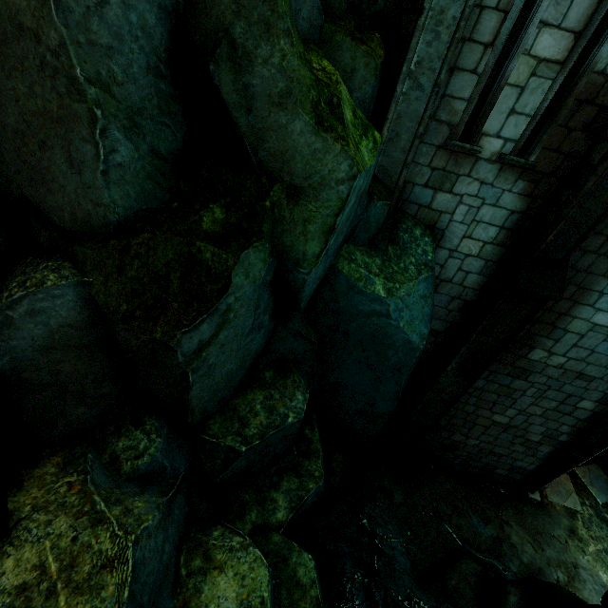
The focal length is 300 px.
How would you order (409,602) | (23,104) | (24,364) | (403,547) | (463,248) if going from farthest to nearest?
(403,547), (409,602), (463,248), (24,364), (23,104)

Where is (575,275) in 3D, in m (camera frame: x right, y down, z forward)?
(5.24, -0.54, 5.88)

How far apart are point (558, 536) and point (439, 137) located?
11.7m

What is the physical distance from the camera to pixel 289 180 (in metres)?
3.12

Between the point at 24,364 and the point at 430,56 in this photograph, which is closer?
the point at 24,364

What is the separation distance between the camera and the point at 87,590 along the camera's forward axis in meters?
1.93

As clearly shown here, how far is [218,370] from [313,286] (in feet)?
4.90

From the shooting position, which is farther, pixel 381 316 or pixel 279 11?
pixel 381 316

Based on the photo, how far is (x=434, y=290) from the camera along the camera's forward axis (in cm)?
664

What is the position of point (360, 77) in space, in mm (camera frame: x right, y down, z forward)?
(771, -3089, 4145)

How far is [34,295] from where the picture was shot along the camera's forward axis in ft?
7.57

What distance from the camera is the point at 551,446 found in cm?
858

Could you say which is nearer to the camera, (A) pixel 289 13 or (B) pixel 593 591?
(A) pixel 289 13

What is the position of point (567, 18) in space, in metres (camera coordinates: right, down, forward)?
(3.34, -3.62, 3.86)

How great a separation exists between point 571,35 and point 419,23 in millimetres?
2043

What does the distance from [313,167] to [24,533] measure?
3.72 meters

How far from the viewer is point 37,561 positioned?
1980mm

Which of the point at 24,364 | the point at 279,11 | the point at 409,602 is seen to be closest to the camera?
the point at 24,364

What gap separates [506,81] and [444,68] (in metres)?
1.13

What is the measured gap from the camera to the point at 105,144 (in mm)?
2240

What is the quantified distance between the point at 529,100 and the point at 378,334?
412 centimetres

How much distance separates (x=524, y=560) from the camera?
845cm

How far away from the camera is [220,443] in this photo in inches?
140
